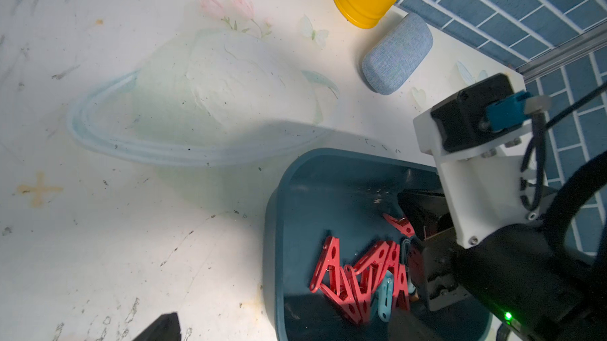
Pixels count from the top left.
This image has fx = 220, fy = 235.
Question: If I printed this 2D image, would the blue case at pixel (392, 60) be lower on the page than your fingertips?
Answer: No.

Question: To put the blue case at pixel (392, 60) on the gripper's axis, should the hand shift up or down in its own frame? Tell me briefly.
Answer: Move up.

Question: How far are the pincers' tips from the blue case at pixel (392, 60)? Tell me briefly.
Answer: The blue case at pixel (392, 60) is 31.9 cm away.

